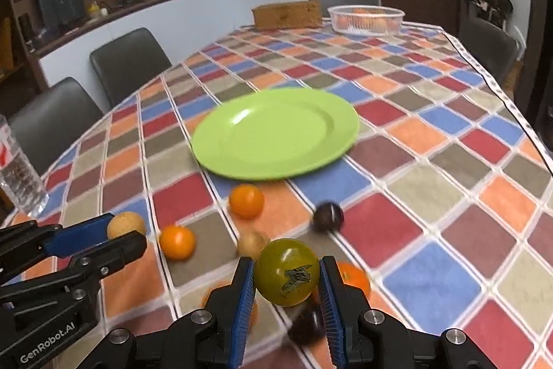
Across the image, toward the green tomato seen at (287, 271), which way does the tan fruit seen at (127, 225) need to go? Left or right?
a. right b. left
a
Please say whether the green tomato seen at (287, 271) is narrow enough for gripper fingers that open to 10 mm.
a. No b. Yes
a
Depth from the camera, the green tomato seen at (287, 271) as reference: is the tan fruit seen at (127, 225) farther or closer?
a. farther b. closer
a
